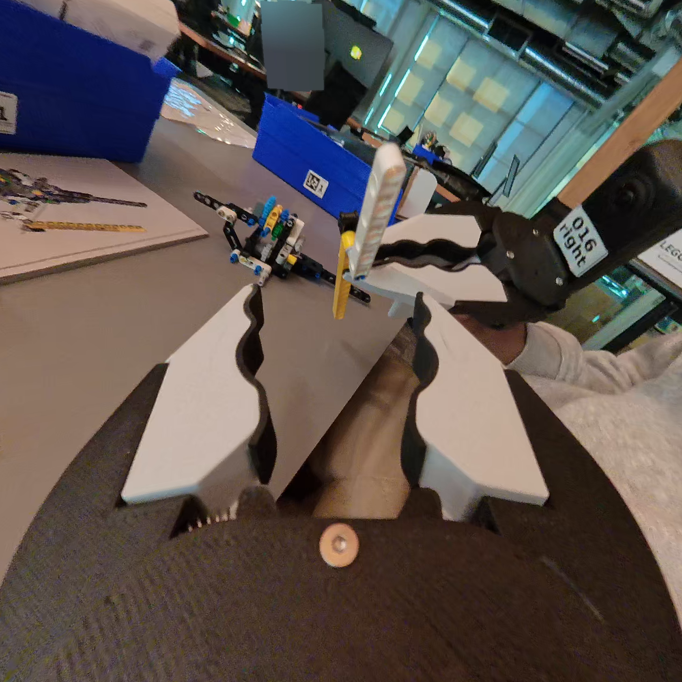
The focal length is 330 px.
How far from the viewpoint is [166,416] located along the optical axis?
0.253ft

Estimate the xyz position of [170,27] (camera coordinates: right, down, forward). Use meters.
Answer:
(-0.146, -0.269, 0.266)

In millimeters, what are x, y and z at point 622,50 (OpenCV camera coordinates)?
(3215, -3333, 3508)

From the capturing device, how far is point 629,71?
381.8 centimetres

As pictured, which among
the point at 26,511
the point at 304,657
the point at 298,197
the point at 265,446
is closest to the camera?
the point at 304,657

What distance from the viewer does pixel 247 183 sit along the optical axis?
1.542 feet

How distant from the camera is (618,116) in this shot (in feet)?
13.44

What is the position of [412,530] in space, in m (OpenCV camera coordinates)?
(0.011, 0.030, 0.054)

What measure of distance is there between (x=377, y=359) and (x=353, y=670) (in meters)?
0.27

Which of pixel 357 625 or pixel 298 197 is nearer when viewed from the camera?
pixel 357 625

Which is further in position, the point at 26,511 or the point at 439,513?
the point at 26,511

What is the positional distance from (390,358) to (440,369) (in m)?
0.24

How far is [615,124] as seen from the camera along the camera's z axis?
4149mm

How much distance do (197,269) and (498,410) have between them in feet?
0.84

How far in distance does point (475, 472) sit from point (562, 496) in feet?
0.05

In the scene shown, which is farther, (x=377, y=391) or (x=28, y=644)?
(x=377, y=391)

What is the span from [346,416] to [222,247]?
0.653ft

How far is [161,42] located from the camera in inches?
10.73

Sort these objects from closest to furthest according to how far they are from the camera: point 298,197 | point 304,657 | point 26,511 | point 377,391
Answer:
point 304,657 < point 26,511 < point 377,391 < point 298,197

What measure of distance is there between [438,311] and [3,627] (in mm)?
117

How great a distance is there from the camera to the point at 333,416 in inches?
9.00

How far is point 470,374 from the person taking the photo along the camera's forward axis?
0.09 meters

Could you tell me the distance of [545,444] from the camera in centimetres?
7.1
